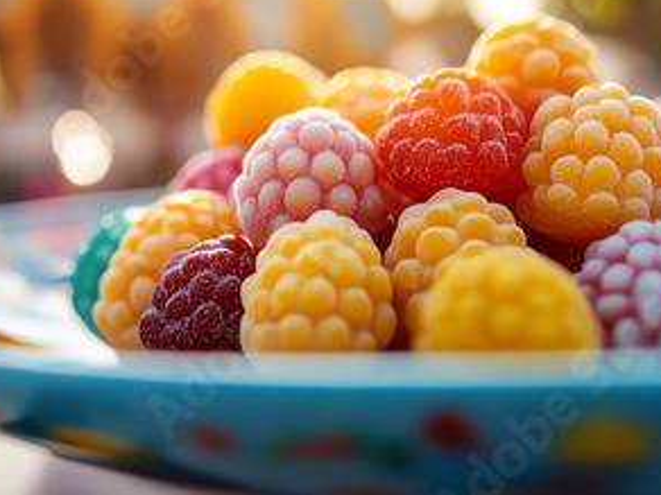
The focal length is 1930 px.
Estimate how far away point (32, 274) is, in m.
0.349
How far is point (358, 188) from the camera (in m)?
0.273
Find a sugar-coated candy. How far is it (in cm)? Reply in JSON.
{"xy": [505, 306], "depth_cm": 21.6}
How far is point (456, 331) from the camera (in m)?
0.217
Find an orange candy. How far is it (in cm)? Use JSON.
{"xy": [259, 96], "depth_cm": 33.1}
